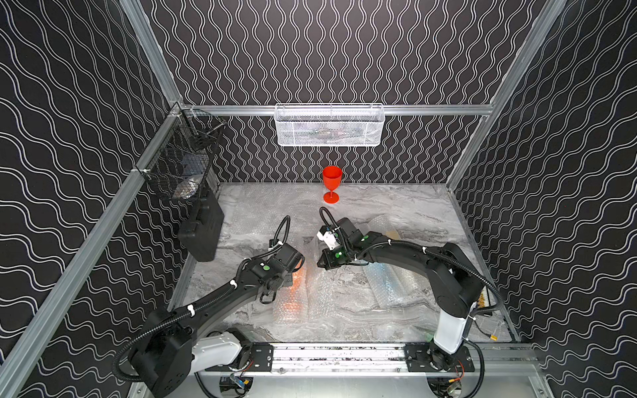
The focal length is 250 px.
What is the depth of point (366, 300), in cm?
87.6
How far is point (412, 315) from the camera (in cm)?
84.5
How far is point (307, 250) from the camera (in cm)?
97.9
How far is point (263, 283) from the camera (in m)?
0.562
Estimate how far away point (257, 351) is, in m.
0.776
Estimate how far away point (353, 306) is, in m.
0.863
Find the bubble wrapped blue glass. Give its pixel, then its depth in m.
(392, 286), 0.817 m
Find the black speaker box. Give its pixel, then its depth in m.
(200, 232), 0.836 m
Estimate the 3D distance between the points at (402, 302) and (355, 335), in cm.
20.4
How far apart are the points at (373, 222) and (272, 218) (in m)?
0.432
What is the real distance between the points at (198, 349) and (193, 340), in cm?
10.5
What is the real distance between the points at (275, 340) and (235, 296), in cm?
37.6
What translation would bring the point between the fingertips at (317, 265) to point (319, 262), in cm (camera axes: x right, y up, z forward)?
0.6, 1.6, -1.7
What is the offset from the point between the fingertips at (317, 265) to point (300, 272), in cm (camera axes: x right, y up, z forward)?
-5.9, -1.9, -2.5
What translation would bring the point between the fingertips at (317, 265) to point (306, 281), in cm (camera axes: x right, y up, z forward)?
-3.9, -5.4, -0.6
